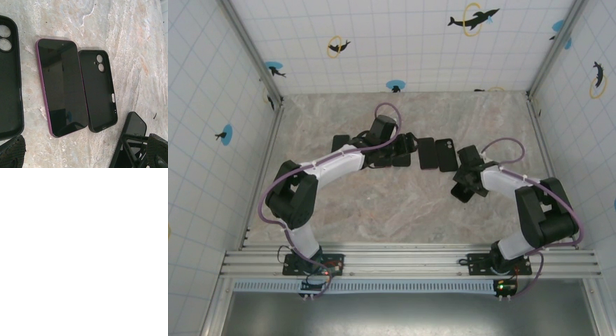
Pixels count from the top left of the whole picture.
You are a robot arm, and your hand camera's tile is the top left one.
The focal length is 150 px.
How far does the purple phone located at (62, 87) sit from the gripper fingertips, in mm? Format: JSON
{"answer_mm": 143}
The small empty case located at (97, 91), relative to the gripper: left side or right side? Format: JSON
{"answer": "right"}
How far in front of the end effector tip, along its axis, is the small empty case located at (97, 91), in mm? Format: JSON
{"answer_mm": 182}
